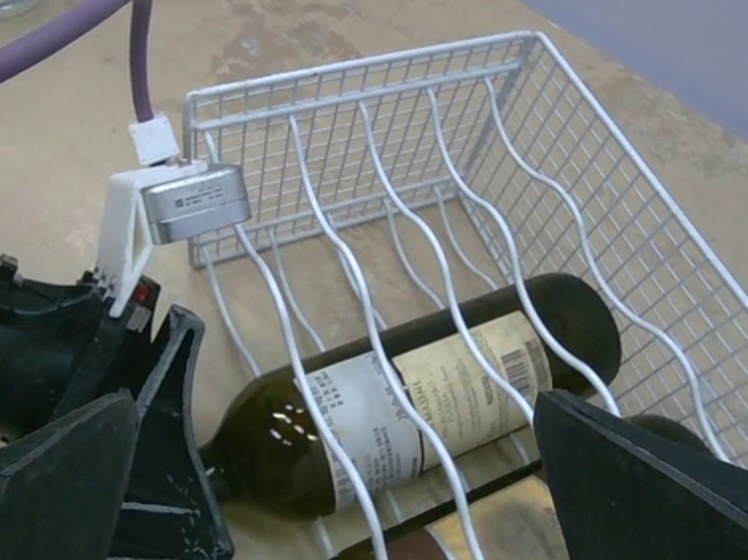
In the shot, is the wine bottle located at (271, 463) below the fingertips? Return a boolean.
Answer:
True
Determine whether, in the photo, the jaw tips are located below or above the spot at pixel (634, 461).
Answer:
Above
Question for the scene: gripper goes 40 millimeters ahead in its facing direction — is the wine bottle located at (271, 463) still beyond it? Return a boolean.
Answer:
True
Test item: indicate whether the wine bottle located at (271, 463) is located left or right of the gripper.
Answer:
left
